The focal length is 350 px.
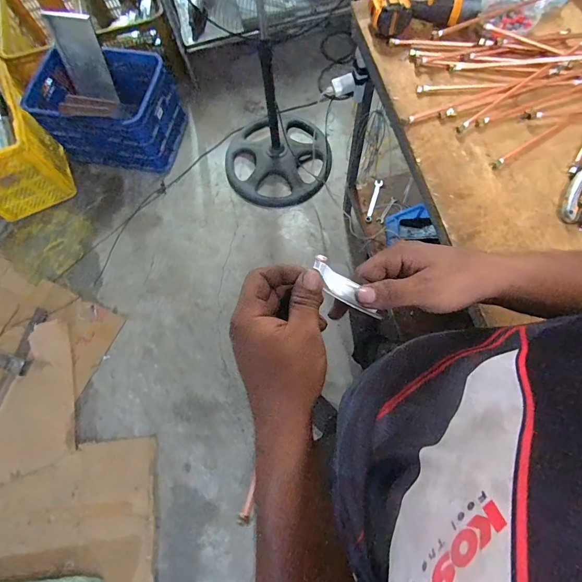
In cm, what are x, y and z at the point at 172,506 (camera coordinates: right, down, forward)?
(-41.9, 76.0, 122.8)

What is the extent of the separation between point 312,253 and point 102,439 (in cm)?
109.4

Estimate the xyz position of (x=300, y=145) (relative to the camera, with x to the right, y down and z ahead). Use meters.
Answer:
(0.043, -0.641, 1.533)

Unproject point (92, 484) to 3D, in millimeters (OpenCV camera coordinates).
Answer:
(-714, 693, 1247)

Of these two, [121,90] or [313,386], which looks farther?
[121,90]

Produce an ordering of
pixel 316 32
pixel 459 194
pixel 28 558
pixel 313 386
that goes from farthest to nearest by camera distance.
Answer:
pixel 316 32
pixel 28 558
pixel 459 194
pixel 313 386

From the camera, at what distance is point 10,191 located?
146.2cm

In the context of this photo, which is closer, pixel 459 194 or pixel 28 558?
pixel 459 194

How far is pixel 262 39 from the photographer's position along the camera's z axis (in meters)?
1.620

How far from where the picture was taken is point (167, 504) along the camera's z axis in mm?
1230

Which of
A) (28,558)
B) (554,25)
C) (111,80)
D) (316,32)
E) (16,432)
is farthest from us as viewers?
(316,32)

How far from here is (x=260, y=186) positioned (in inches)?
61.71

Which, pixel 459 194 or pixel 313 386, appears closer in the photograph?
pixel 313 386

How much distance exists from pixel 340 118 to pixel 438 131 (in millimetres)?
1100

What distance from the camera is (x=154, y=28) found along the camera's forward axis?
5.005ft

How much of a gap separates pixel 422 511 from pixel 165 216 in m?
1.607

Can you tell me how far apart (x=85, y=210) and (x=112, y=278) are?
400mm

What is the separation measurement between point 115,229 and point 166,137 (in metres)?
0.472

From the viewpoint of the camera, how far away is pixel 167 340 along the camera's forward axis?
1425 millimetres

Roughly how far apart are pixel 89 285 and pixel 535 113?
1588 mm

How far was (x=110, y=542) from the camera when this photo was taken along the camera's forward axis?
118.0 cm

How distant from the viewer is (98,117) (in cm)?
139.4

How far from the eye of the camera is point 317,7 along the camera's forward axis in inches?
63.07
